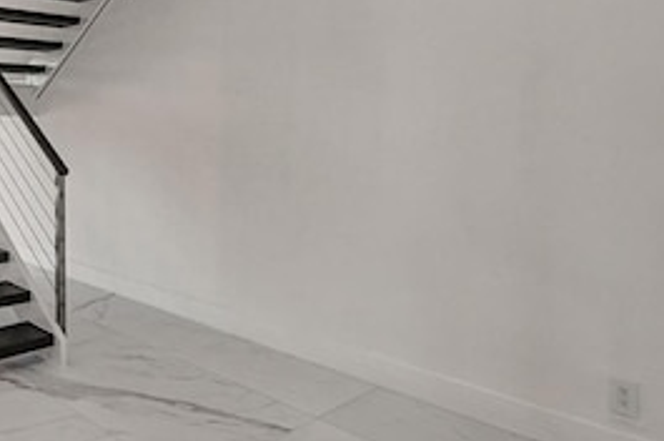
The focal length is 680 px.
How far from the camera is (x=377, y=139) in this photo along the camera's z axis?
133 inches

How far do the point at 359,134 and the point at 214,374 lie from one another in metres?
1.41

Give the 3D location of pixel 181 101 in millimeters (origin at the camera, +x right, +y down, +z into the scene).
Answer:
(-978, -770, 4238)

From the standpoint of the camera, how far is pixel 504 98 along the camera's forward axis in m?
2.96

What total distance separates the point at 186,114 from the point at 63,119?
60.9 inches

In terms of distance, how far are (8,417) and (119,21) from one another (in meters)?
2.77

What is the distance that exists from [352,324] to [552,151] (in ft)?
4.38

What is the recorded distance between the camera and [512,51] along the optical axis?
9.56ft

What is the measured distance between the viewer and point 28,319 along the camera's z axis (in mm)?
3630

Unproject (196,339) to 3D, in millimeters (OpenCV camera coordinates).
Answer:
(-817, 675, 4058)

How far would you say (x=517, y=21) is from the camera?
288 cm

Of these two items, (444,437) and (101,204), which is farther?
(101,204)

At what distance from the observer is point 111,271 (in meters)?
4.97

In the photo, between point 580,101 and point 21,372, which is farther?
point 21,372

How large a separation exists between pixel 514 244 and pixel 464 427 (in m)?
0.80

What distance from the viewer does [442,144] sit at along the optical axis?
10.4 ft

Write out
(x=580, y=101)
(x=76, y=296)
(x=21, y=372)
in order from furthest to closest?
(x=76, y=296)
(x=21, y=372)
(x=580, y=101)

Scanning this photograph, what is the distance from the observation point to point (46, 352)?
11.8 feet

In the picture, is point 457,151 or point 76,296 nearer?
point 457,151

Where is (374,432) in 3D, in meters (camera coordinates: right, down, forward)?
(0.14, 0.84, 3.04)

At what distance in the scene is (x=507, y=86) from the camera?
116 inches

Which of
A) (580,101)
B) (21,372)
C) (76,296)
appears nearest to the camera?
(580,101)

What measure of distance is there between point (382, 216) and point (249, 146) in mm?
956
